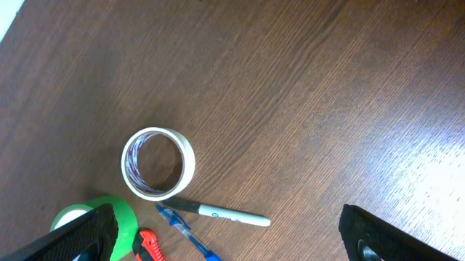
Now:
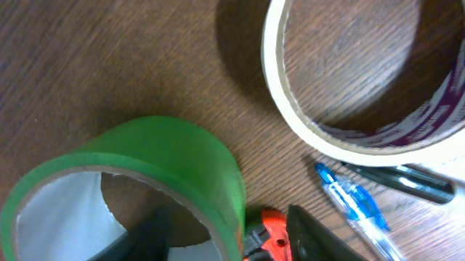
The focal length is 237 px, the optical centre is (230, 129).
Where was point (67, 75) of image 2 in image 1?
[75, 186]
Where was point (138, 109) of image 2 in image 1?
[98, 194]
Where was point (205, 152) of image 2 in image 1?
[111, 205]
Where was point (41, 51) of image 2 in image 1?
[68, 179]
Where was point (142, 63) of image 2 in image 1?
[98, 178]
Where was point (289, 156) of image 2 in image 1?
[149, 204]
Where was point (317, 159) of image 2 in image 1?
[156, 203]
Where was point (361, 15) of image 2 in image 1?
[159, 153]
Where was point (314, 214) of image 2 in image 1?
[164, 228]
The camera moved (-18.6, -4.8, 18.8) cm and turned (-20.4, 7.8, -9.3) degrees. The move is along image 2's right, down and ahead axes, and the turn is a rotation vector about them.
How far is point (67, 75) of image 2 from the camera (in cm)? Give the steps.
In image 1: (75, 186)
Lens distortion: small
Without the rotation = (75, 186) rotated by (20.4, -7.8, 9.3) degrees = (24, 71)
Parallax in x = 24 - 67 = -43 px
Pixels from centre = 24 - 230 = -206 px
Depth = (focal length * move right - pixels from centre * move ahead) / parallax = (237 * (-18.6) - (-206) * 18.8) / (-43) = (-4408.2 - (-3872.8)) / (-43) = -535.4 / (-43) = 12.5 cm
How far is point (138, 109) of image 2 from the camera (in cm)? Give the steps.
In image 1: (98, 194)
Lens distortion: small
Without the rotation = (98, 194) rotated by (20.4, -7.8, 9.3) degrees = (52, 84)
Parallax in x = 52 - 138 = -86 px
Pixels from centre = 52 - 230 = -178 px
Depth = (focal length * move right - pixels from centre * move ahead) / parallax = (237 * (-18.6) - (-178) * 18.8) / (-86) = (-4408.2 - (-3346.4)) / (-86) = -1061.8 / (-86) = 12.3 cm
